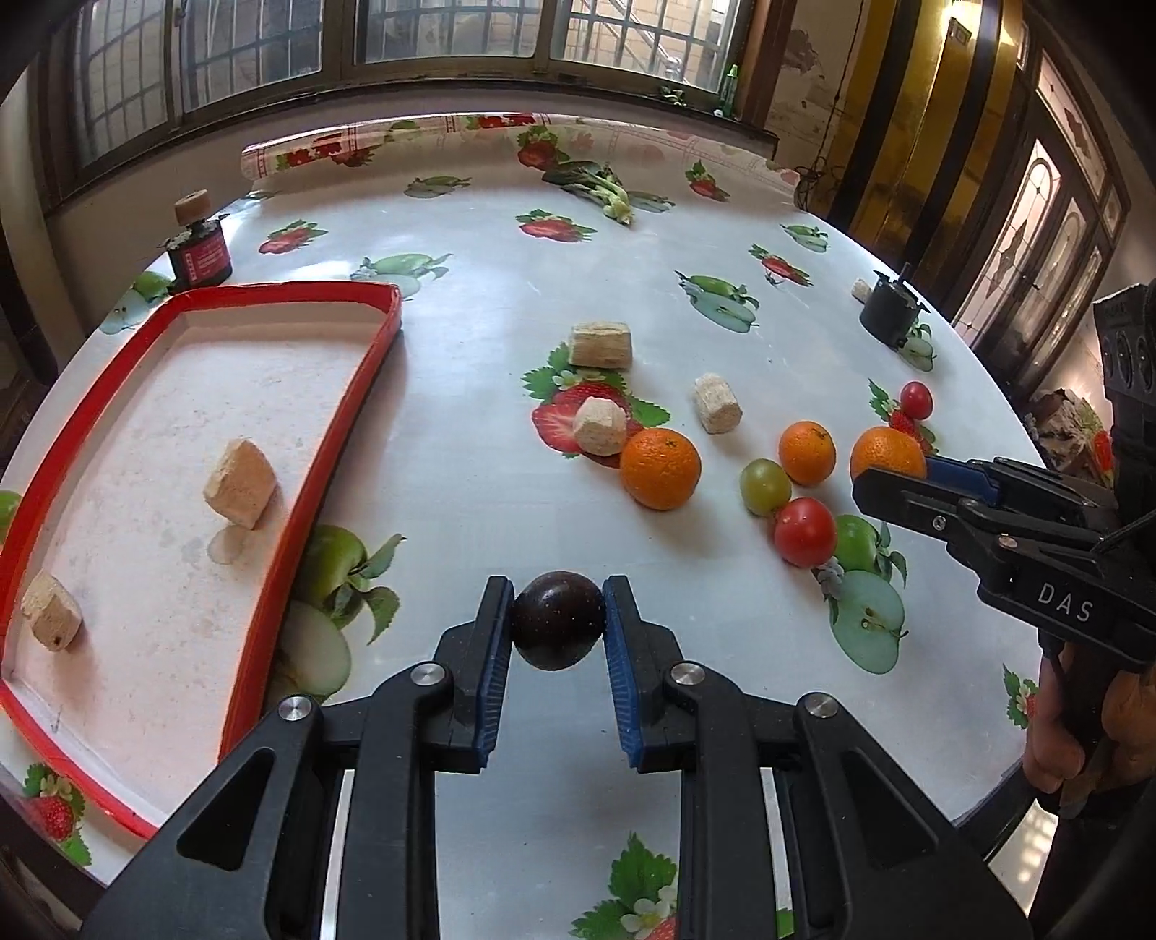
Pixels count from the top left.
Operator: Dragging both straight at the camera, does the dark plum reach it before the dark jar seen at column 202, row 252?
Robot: yes
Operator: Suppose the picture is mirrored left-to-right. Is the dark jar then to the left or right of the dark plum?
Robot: right
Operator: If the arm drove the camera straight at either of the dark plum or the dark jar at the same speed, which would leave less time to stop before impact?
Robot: the dark plum
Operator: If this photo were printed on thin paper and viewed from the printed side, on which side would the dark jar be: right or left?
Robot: left
